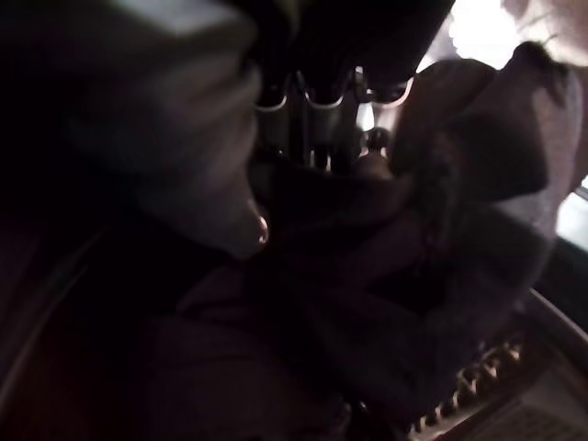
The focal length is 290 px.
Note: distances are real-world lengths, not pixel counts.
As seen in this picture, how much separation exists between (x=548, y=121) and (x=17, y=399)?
19.5cm

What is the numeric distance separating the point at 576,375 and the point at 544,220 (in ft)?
0.703

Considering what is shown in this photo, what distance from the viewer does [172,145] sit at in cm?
6.2

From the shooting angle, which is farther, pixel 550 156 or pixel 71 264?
pixel 71 264

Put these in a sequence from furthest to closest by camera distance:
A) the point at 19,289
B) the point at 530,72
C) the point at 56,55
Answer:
the point at 19,289 > the point at 530,72 > the point at 56,55

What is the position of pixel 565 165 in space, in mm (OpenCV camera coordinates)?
(80, -19, 80)

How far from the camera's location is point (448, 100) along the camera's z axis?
10.9 cm

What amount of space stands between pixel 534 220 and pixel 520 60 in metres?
0.044

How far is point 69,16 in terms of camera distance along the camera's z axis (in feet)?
0.142

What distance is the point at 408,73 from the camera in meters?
0.075

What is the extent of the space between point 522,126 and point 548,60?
0.020 metres

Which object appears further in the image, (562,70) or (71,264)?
(71,264)

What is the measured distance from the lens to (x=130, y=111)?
0.055 meters

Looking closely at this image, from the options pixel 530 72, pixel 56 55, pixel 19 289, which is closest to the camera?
pixel 56 55

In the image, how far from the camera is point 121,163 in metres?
0.064

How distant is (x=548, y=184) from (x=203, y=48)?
9.5 cm

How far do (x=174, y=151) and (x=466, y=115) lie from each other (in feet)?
0.282

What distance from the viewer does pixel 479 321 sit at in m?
0.095

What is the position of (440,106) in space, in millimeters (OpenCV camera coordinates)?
(61, -49, 110)

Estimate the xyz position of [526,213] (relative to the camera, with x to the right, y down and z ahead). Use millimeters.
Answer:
(71, -6, 83)

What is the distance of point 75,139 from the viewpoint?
0.061 meters

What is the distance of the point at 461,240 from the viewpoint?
100 mm

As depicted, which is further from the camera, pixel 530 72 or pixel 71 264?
pixel 71 264
